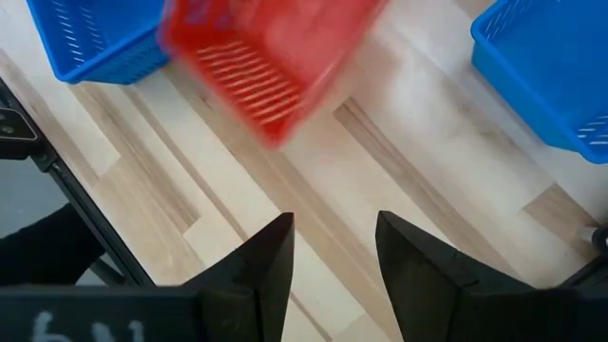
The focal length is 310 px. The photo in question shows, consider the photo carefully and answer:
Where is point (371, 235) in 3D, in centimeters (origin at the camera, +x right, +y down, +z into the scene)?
(5.3, 5.3, 26.1)

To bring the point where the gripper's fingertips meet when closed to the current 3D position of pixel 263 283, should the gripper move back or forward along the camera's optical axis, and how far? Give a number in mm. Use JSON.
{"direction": "back", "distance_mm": 44}

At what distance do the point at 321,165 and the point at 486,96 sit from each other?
0.143m

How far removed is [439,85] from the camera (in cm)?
24.9

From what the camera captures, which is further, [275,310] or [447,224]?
[447,224]

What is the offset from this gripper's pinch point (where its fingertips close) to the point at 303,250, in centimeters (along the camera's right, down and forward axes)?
(-1.5, 5.0, 16.3)

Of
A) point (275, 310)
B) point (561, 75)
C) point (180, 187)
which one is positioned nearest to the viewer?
point (275, 310)

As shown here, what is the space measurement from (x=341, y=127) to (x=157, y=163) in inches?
7.12

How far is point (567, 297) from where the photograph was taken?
0.035 metres

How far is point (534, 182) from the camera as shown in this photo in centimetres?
23.7

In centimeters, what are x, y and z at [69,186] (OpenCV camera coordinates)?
(-25.1, 1.5, 32.1)

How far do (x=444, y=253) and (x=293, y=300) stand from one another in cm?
22.8

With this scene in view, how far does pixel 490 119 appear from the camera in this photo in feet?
0.794

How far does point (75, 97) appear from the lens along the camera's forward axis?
317 millimetres

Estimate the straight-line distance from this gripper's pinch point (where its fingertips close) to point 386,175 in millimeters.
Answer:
159

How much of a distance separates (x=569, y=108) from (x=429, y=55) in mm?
110

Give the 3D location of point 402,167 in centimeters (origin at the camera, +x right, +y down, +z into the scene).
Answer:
(7.7, -0.4, 25.5)

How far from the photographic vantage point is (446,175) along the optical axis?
0.249m

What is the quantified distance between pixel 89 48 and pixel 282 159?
0.204 metres

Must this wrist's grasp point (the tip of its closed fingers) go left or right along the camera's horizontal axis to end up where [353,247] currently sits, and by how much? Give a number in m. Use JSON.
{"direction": "right", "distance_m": 0.028}

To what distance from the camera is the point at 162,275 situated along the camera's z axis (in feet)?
0.982

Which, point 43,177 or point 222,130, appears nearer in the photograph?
point 222,130

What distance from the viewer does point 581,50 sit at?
8.98 inches

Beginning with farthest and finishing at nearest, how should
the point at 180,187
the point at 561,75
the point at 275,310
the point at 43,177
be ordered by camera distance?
the point at 43,177, the point at 180,187, the point at 561,75, the point at 275,310

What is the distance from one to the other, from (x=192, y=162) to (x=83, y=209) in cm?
13.5

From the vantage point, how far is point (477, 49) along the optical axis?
0.212 meters

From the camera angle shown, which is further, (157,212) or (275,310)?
(157,212)
